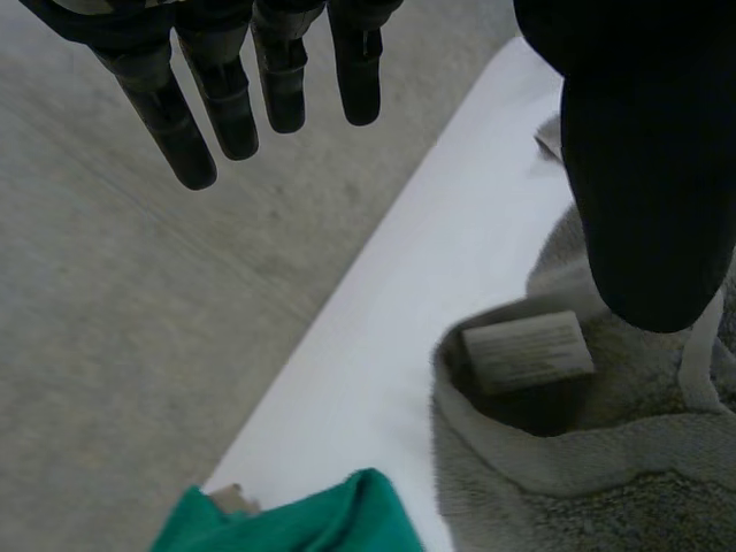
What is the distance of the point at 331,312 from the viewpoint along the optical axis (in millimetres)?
674

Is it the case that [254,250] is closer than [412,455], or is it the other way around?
[412,455]

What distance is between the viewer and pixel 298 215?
2.328 feet

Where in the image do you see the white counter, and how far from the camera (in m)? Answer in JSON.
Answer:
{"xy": [438, 277], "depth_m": 0.458}

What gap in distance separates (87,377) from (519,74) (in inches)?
29.35

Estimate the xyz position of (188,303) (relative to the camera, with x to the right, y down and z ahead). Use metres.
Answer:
(-0.256, 0.033, 0.636)

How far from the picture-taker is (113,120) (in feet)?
1.977

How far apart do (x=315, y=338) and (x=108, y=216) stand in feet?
1.061

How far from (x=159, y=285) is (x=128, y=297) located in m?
0.041

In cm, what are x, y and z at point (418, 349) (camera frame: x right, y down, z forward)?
(4.4, 6.2, 40.4)

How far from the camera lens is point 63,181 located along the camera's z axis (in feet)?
1.892

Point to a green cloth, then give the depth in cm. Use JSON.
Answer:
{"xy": [309, 519], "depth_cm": 30.6}

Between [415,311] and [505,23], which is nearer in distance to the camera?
[415,311]

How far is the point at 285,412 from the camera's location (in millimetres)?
561

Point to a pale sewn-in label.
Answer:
(528, 351)

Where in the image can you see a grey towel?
[599, 484]

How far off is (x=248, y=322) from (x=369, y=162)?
0.332 meters

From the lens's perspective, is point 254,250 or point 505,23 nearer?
point 254,250

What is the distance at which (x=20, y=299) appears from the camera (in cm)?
55.2

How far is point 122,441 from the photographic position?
1.952ft

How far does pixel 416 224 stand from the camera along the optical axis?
2.018ft
